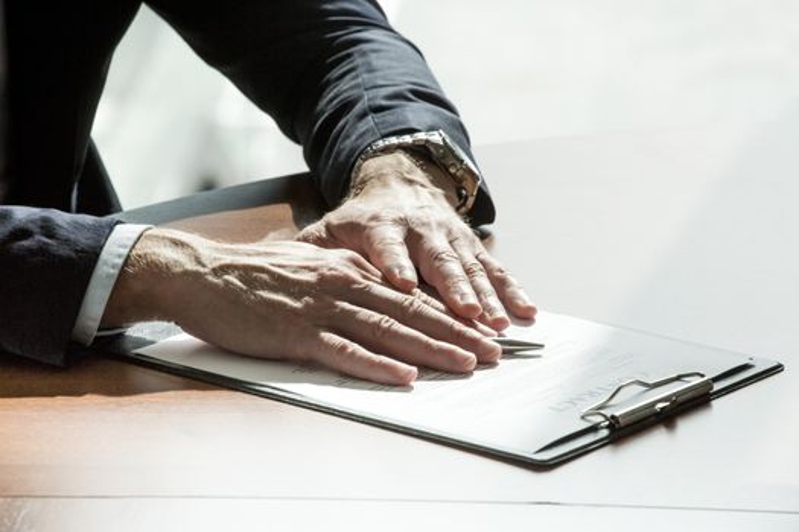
I'd like the distance from the camera to the metal clipboard clip. (Unit: inches) Number only.
43.1
How far from the clipboard at (522, 409) is the wristwatch at (439, 157) in inches? Number only.
14.5
Which is nearer to us in this shot, the clipboard or the wristwatch?
clipboard
Would you say the white shirt cuff lies more than 20 inches from where the camera is? Write 1 for yes and 0 for no.
1
So how far is point (786, 139) from the white shirt cuff at (104, 280) in inches? Number only.
23.5
